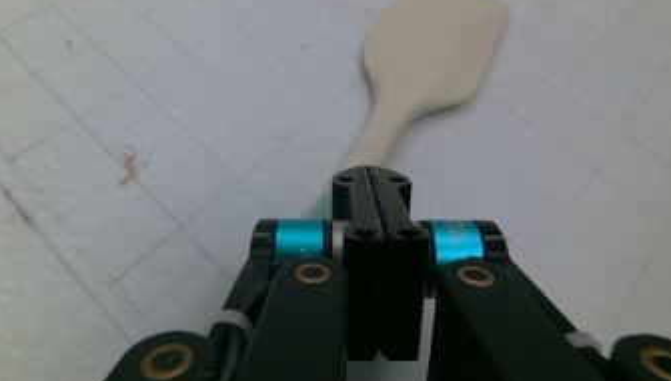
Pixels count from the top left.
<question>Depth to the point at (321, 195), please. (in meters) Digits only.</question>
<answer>0.119</answer>
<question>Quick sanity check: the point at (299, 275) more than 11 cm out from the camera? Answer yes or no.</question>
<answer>No.</answer>
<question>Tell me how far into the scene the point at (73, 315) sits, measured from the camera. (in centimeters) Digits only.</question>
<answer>9.6</answer>
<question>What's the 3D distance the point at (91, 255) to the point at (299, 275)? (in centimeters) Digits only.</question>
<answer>6.4</answer>
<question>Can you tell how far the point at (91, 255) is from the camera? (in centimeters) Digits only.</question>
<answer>10.3</answer>
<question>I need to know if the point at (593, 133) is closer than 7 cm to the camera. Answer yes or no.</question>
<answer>No.</answer>
